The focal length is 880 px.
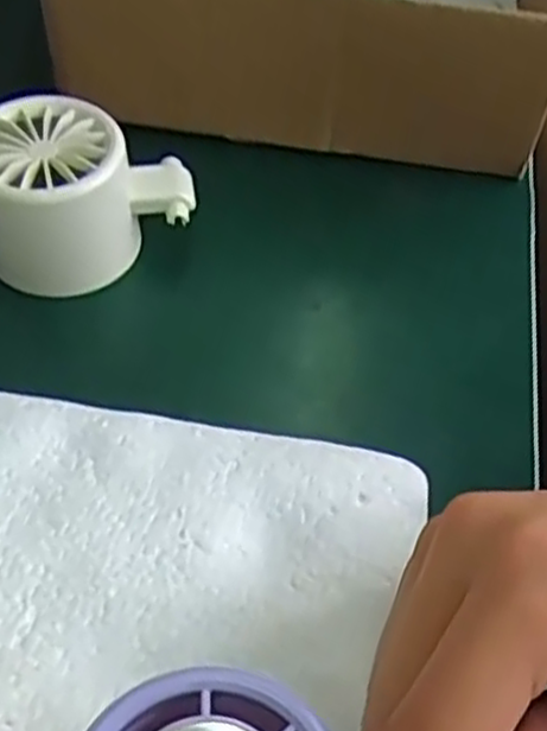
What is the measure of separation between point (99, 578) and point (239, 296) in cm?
13.7

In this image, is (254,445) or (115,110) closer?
(254,445)

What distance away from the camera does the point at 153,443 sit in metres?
0.275

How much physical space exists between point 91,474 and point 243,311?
10.6cm

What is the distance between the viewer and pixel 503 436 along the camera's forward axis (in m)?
0.313

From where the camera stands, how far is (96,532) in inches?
10.04

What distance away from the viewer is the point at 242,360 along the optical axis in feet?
1.155

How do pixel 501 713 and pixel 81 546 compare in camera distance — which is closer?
pixel 501 713

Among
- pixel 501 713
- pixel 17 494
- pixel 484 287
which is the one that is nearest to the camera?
pixel 501 713

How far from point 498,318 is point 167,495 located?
15.0 centimetres

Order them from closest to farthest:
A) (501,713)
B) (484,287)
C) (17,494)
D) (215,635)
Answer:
(501,713)
(215,635)
(17,494)
(484,287)

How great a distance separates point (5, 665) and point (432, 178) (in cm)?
25.3

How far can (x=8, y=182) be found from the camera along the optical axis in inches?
11.61

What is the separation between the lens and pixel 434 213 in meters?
0.367

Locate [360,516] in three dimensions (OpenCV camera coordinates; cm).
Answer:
(2.6, 4.5, 25.9)

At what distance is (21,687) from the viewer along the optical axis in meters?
0.226

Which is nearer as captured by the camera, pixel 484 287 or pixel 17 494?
pixel 17 494

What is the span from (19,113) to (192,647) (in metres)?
0.193

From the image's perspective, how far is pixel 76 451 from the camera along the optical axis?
27.3 cm

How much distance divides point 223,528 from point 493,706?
11.3cm

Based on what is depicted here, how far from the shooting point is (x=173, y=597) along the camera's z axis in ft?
0.794

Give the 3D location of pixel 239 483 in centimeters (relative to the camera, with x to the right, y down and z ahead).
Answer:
(-1.0, 3.6, 26.6)

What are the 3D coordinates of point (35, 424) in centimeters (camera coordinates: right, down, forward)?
(-7.5, 1.9, 27.8)
